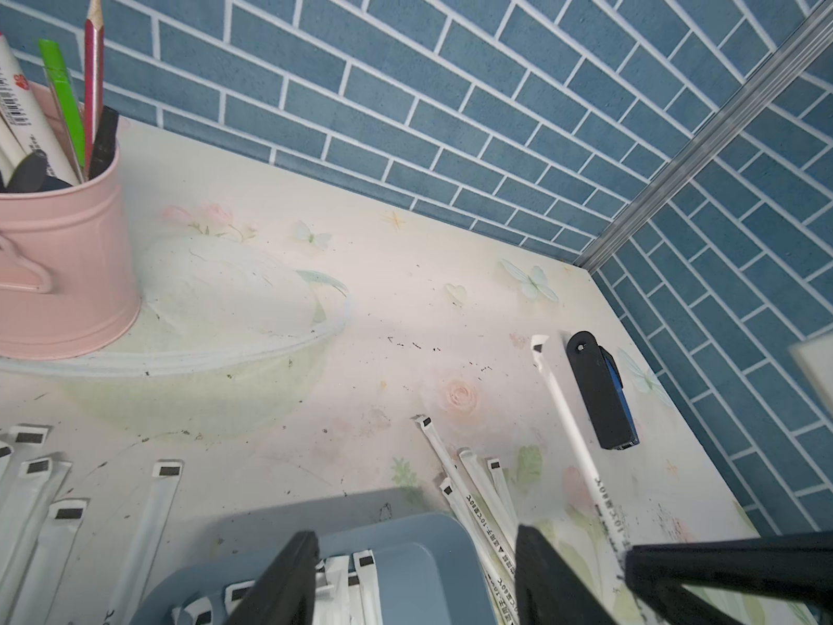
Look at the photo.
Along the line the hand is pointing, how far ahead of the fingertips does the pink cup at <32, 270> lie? I'd say 10.4 cm.
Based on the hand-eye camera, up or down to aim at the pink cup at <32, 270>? Up in the wrist-cam view.
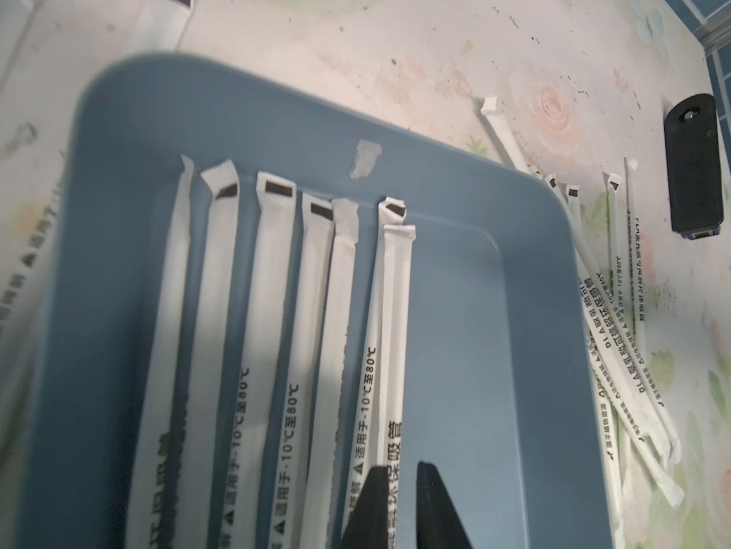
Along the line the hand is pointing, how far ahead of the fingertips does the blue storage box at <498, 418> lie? I'd say 5.5 cm.
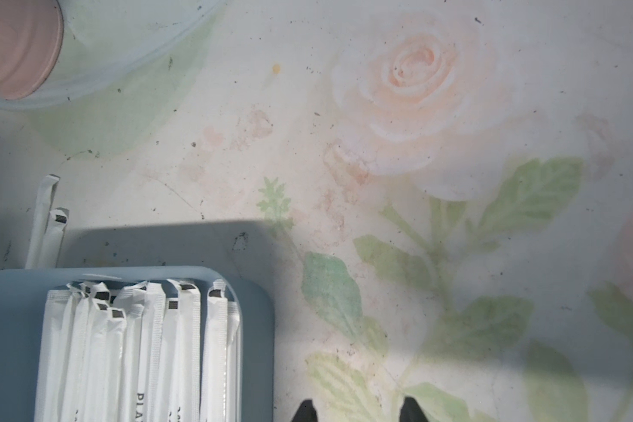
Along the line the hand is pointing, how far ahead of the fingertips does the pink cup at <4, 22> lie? I'd say 18.9 cm.
